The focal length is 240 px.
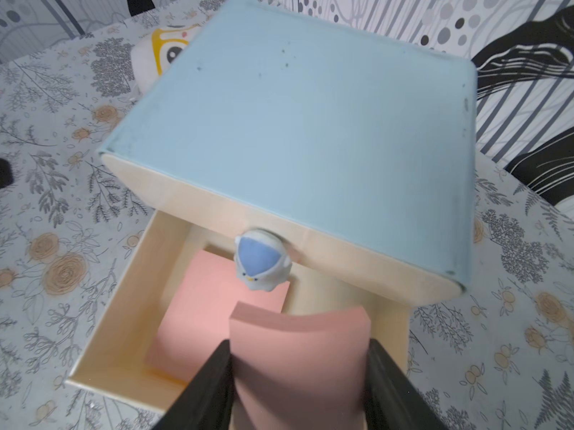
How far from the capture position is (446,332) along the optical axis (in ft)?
0.75

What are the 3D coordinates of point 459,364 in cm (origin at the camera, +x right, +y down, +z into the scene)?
(16.2, 13.1, 21.7)

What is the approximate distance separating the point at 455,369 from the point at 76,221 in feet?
1.35

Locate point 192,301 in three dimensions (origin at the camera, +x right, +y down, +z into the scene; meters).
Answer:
(-0.066, 0.057, 0.175)

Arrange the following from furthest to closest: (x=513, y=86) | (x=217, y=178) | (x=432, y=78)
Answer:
(x=513, y=86) > (x=432, y=78) > (x=217, y=178)

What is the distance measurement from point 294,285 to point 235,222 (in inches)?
3.38

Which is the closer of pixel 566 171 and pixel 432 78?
pixel 432 78

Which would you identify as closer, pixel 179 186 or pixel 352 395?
pixel 352 395

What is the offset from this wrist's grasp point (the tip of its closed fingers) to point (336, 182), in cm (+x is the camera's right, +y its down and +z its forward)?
(1.6, -6.4, 0.7)

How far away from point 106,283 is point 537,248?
468 millimetres

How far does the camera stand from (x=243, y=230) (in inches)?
4.86

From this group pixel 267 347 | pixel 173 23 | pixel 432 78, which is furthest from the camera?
pixel 173 23

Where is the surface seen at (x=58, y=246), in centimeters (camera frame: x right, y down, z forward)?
(-23.8, 3.1, 26.5)

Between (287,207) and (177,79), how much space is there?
0.292 feet

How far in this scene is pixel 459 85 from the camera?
0.417 ft

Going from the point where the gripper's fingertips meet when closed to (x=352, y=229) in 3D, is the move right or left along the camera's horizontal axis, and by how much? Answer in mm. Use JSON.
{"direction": "right", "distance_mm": 20}

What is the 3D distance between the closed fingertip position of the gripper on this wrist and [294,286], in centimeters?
8.8

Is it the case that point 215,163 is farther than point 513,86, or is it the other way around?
point 513,86

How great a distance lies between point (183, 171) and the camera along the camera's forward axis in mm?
104

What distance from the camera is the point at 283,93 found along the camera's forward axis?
4.86 inches

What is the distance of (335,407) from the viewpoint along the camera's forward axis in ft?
0.26

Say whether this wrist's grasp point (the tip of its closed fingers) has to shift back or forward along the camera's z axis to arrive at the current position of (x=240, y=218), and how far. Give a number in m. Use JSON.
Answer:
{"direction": "forward", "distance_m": 0.017}

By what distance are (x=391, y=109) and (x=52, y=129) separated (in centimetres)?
41.6

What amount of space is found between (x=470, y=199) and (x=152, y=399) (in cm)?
18.0

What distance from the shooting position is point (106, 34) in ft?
1.35

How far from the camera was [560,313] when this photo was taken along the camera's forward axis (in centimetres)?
23.4

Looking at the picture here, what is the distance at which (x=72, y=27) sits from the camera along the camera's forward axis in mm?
452
